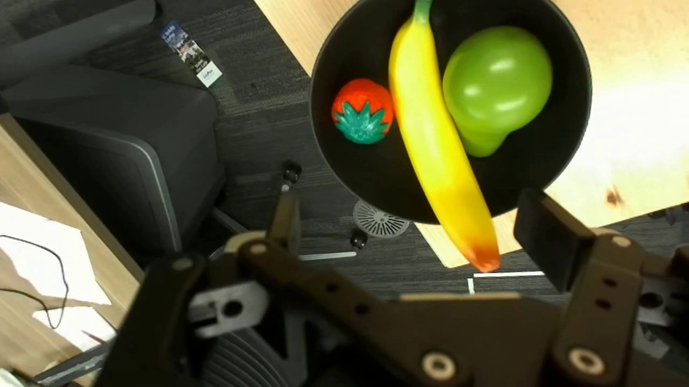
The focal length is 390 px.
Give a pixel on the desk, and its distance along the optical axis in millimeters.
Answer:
(640, 128), 288 millimeters

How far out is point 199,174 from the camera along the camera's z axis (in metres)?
1.315

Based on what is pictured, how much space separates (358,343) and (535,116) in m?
0.220

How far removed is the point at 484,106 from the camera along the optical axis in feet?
0.787

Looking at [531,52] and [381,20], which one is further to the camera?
[381,20]

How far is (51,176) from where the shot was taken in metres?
0.750

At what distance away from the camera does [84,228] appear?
0.805 meters

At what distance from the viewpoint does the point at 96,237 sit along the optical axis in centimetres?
81.5

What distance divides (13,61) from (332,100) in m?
0.839

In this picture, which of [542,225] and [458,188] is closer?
[542,225]

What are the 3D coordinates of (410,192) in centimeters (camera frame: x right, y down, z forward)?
(5.0, 0.2, 31.3)

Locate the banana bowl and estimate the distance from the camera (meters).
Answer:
[377, 169], 0.315 meters

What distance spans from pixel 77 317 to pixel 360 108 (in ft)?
3.621

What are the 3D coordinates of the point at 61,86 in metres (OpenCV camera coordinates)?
(-0.867, -0.311, 1.188)

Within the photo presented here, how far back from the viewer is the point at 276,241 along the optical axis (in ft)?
0.393

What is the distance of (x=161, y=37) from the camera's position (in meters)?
1.270

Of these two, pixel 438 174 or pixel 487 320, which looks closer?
pixel 487 320

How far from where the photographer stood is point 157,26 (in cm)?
124.9

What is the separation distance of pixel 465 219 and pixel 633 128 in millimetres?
149
